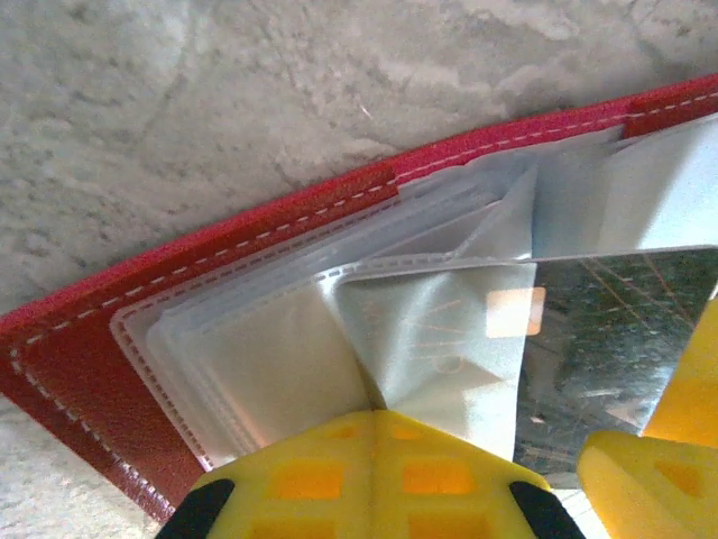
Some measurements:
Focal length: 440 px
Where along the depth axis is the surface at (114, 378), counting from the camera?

2.5 inches

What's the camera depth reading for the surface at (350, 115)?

2.4 inches

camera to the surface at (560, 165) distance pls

3.0 inches

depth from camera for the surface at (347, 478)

2.5 inches

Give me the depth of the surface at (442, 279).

2.7 inches

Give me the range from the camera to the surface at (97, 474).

3.1 inches

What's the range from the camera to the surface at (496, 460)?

2.7 inches

